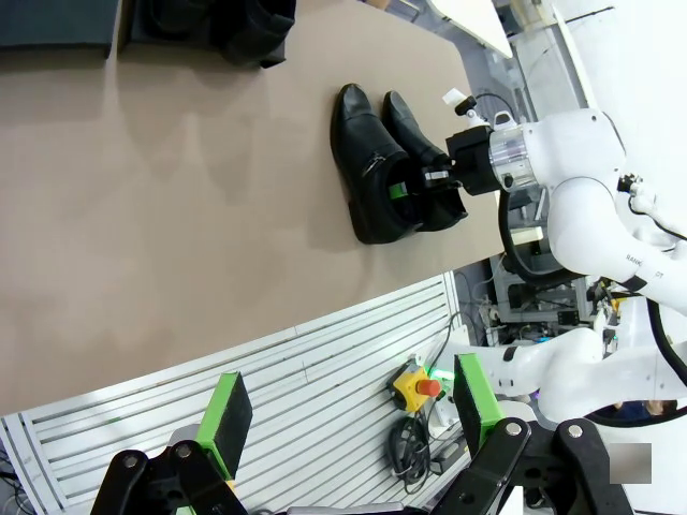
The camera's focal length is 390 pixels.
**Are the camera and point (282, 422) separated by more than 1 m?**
No

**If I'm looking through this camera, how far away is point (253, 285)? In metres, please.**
It's roughly 0.490 m from the lens.

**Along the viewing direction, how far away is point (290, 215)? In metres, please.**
It's 0.537 m away.

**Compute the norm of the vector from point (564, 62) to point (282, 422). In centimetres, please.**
It comes to 402.8 cm.

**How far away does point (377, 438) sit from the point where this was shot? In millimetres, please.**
800 mm or so.

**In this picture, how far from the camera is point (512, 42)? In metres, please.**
That's 3.492 m.

